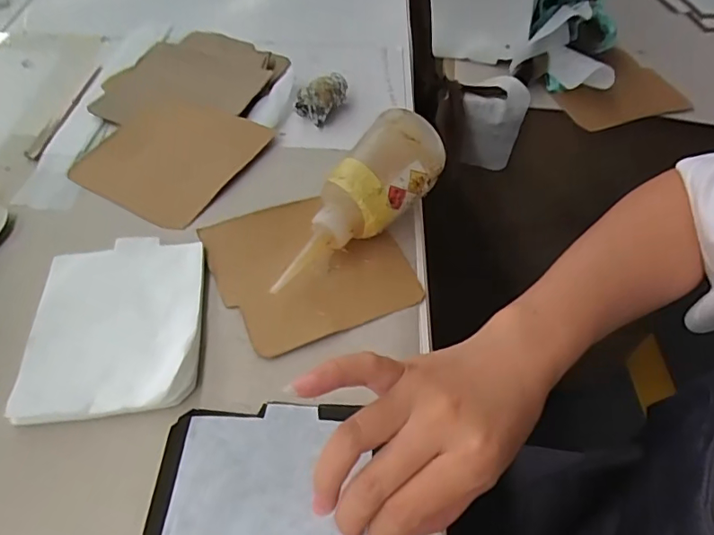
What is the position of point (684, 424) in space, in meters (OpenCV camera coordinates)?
(0.182, 0.087, 0.287)

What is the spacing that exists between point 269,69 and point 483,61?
25.1cm

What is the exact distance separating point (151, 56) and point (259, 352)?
37.7cm

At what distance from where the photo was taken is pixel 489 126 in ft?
1.850

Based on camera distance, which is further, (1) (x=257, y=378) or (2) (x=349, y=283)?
(2) (x=349, y=283)

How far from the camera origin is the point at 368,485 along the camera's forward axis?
0.236 m

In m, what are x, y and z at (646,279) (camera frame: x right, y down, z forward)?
(0.190, 0.008, 0.339)

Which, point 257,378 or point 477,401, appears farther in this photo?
point 257,378

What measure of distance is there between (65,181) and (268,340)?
0.782 ft

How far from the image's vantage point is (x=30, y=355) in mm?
327

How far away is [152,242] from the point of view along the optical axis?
383 mm

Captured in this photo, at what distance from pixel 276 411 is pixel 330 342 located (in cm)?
5.8

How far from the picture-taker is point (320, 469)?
0.243 metres

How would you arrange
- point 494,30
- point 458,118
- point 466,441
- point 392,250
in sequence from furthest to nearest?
point 494,30, point 458,118, point 392,250, point 466,441

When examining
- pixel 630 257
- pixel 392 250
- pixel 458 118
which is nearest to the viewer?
pixel 630 257

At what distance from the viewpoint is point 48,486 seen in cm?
28.7

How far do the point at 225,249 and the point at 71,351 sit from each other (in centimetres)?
12.3

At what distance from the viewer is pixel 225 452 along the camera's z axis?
29.4 cm

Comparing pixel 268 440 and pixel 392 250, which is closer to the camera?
pixel 268 440

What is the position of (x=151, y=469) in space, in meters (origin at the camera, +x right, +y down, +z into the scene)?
(-0.115, 0.113, 0.289)

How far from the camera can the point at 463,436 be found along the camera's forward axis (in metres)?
0.237

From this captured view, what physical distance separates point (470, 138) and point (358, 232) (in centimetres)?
26.6

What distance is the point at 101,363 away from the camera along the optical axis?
0.326 metres
